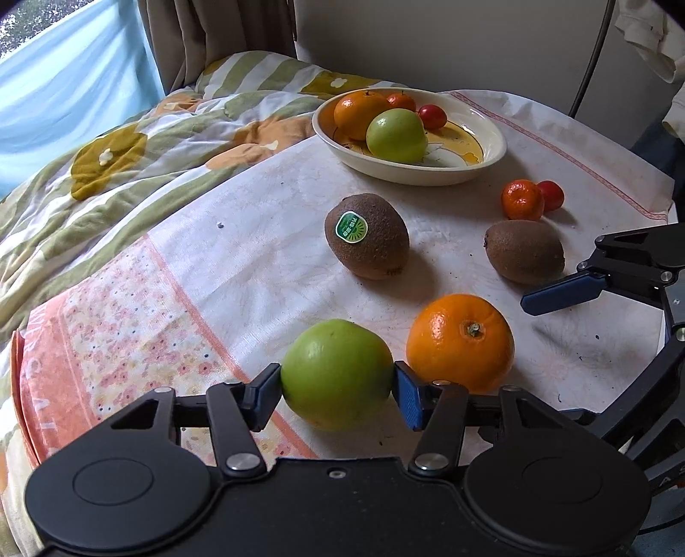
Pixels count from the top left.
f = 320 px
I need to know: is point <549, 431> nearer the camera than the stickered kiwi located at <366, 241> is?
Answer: Yes
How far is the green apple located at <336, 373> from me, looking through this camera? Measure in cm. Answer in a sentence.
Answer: Its depth is about 12.3 cm.
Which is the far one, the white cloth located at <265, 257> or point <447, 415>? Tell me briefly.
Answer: The white cloth located at <265, 257>, by depth.
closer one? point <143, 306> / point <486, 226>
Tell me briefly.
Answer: Point <143, 306>, I think.
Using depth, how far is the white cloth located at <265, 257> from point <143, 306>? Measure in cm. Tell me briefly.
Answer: approx 10.0 cm
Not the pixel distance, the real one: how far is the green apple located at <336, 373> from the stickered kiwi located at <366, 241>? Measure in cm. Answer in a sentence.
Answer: I get 9.2 cm.
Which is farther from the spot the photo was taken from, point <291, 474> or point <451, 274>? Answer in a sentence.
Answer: It's point <451, 274>.
